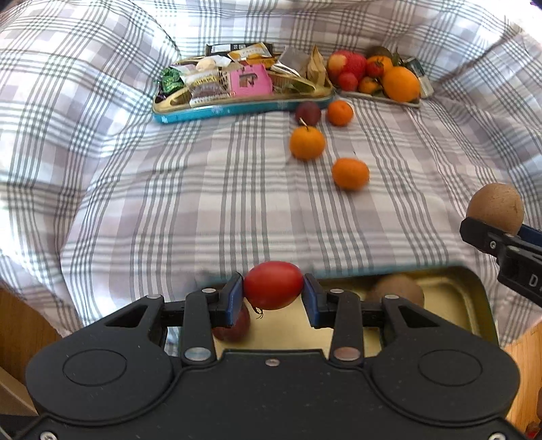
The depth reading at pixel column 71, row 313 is 28.2 cm.
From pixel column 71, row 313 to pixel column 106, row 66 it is 40.5 cm.
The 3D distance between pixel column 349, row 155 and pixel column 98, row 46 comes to 44.7 cm.
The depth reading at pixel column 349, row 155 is 32.2 cm.
